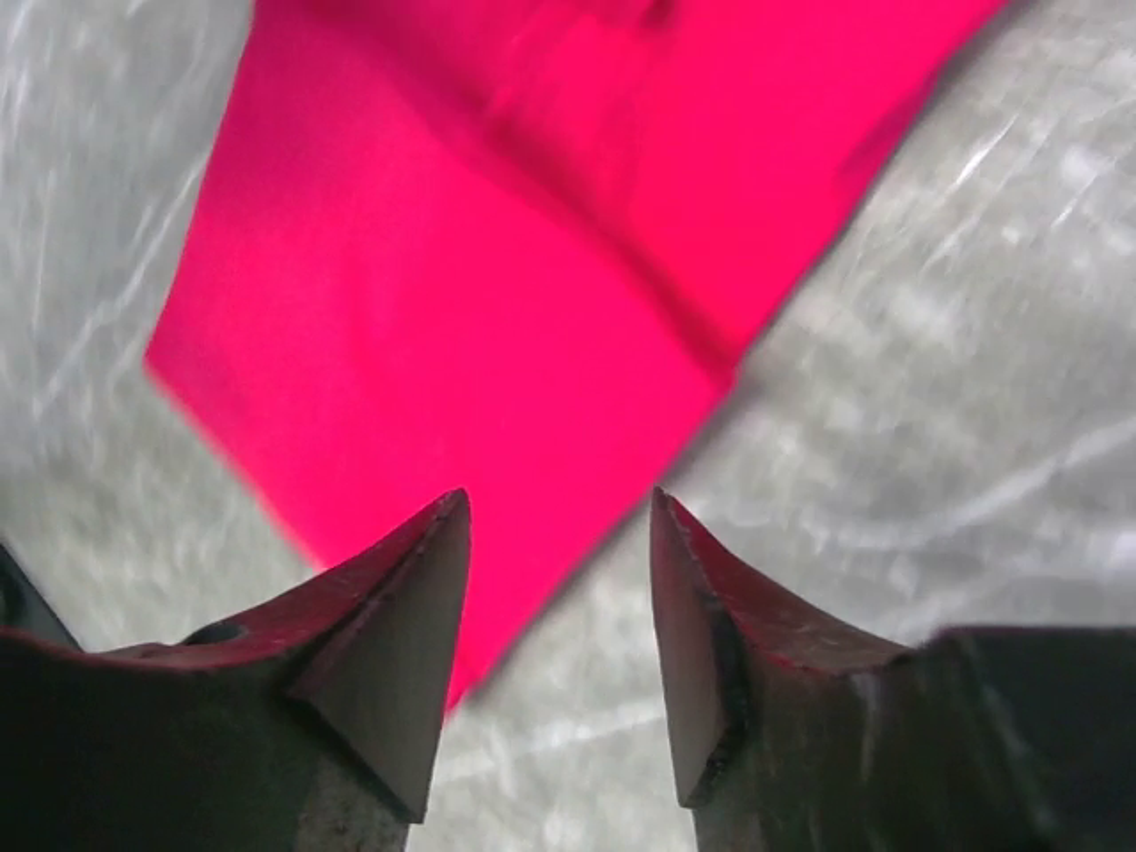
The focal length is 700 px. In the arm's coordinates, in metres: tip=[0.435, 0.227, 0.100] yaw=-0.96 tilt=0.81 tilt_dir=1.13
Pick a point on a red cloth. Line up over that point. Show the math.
Red cloth: pixel (499, 235)
Where the gripper would land: (677, 443)
Gap right in the picture ≈ -0.065 m
Gap up in the picture ≈ 0.063 m
Picture right, in the arm's axes = (cos(yaw), sin(yaw)) = (cos(-0.96), sin(-0.96)) = (0.574, -0.819)
Picture up, in the arm's axes = (-sin(yaw), cos(yaw)) = (0.819, 0.574)
Move = gap right × picture right + gap up × picture up = -0.065 × (0.574, -0.819) + 0.063 × (0.819, 0.574) = (0.014, 0.089) m
New position = tip + move = (0.435, 0.227) + (0.014, 0.089) = (0.449, 0.316) m
Length of the move = √(0.014² + 0.089²) = 0.090 m
Lined up to begin with (within 0.02 m)? 0.090 ≥ 0.02, so no
